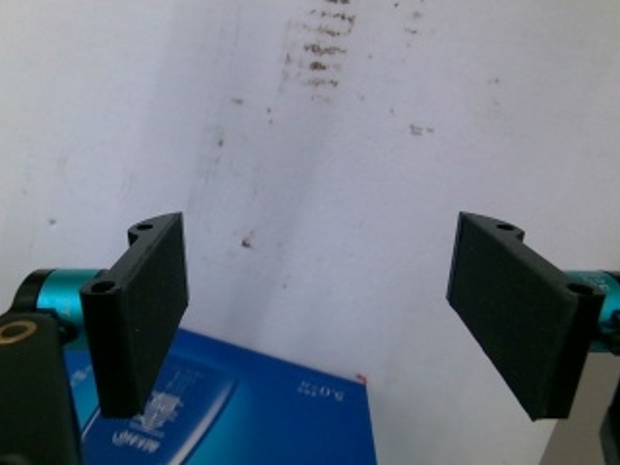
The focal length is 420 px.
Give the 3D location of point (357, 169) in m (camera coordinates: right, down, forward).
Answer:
(0.033, -0.044, 0.300)

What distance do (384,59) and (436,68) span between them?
3.5 centimetres

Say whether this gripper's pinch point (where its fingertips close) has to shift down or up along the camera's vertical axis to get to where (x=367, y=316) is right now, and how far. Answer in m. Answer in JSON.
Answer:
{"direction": "down", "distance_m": 0.055}

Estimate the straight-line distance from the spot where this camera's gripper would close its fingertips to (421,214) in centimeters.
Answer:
20.4

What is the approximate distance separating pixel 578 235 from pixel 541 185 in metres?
0.044

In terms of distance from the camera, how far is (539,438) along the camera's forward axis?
1.064 feet

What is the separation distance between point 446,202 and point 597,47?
0.442ft

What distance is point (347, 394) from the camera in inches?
11.97

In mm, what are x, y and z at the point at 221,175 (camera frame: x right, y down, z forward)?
(-65, -42, 304)

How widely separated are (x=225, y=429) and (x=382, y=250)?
158 mm

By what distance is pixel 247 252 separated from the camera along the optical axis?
312 mm

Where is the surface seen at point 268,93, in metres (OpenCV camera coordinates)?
(-0.030, -0.097, 0.294)

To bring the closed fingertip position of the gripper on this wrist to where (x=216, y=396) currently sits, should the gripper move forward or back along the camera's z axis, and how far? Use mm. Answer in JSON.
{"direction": "forward", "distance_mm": 151}

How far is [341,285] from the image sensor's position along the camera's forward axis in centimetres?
31.3

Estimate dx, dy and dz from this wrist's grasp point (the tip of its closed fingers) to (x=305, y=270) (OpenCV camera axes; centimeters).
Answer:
(-0.6, 2.0, 19.9)

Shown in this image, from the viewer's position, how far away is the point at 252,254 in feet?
1.024

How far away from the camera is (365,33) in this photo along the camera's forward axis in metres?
0.286

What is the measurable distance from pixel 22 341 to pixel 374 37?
283 mm

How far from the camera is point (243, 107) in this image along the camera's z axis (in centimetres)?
29.6

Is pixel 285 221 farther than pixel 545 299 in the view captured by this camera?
Yes

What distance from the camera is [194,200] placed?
12.11 inches

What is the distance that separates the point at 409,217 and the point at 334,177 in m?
0.061

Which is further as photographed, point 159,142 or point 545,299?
point 159,142

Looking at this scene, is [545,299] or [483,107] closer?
[545,299]

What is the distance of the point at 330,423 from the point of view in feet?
0.888
